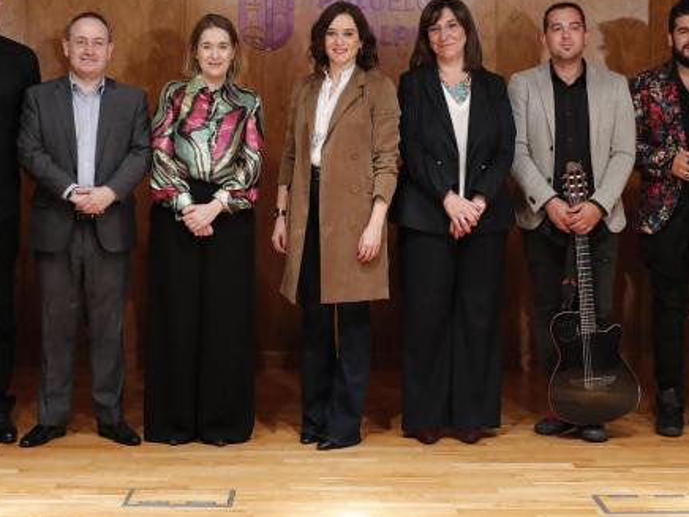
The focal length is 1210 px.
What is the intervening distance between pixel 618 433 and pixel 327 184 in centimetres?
154

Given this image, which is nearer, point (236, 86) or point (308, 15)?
point (236, 86)

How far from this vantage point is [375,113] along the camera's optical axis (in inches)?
177

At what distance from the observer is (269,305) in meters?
6.23

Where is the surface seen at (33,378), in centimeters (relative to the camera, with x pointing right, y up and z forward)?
(-151, -58, 589)

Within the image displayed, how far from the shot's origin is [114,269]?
4542 millimetres

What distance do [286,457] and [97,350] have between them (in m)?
0.83

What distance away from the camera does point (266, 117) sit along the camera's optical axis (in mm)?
6106

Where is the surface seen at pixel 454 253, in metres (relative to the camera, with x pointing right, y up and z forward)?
(0.42, 0.02, 4.62)

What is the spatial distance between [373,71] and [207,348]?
1222 mm

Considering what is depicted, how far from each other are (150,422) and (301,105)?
1.33 meters

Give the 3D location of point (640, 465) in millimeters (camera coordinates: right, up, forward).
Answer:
(1055, -736, 4349)

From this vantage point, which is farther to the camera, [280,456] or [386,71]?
[386,71]

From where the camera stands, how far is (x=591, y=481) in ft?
13.6

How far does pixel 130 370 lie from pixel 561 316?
8.12 feet

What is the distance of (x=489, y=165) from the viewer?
15.0 feet

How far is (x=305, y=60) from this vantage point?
6083 millimetres

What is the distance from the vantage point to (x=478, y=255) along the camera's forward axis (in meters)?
4.62

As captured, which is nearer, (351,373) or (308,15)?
(351,373)

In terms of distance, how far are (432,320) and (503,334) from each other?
173 centimetres

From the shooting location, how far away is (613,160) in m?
4.65
